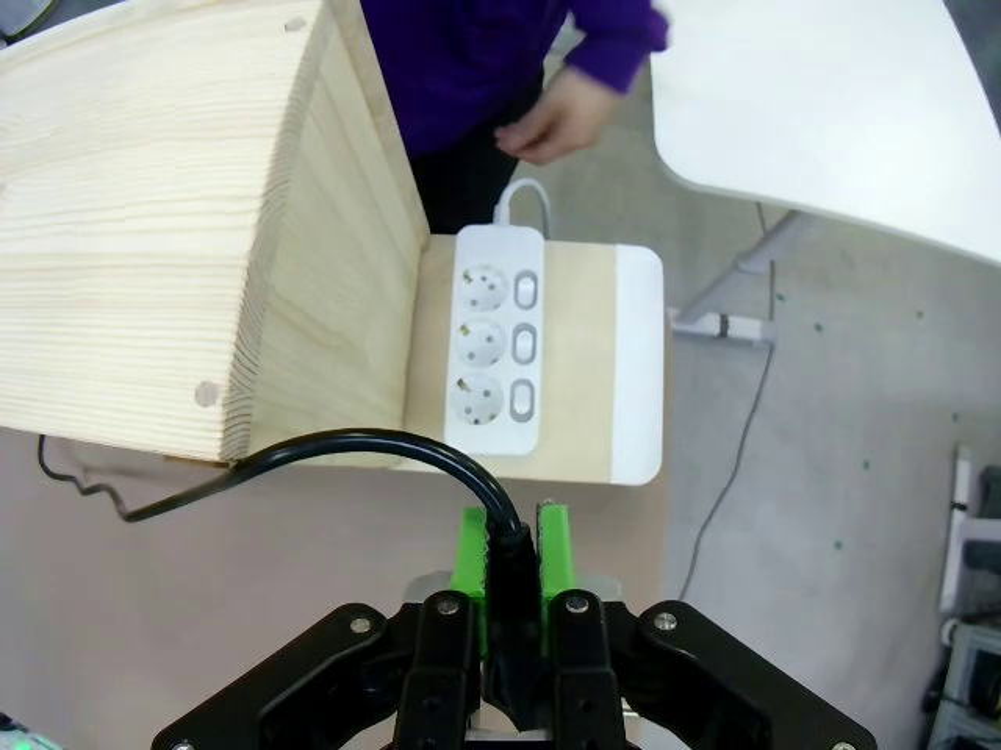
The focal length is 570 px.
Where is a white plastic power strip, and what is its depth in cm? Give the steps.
Position in the image: (498, 277)
Edge pixels: (490, 455), (504, 226)
Apparent size = sqrt((504 - 490)**2 + (455 - 226)**2) = 229 px
Physical size ~ 17.6 cm
Depth = focal length * physical size / apparent size = 570 * 17.6 / 229 = 43.8 cm
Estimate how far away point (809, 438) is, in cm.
139.4
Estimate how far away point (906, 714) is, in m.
1.24
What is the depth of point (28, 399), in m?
0.15
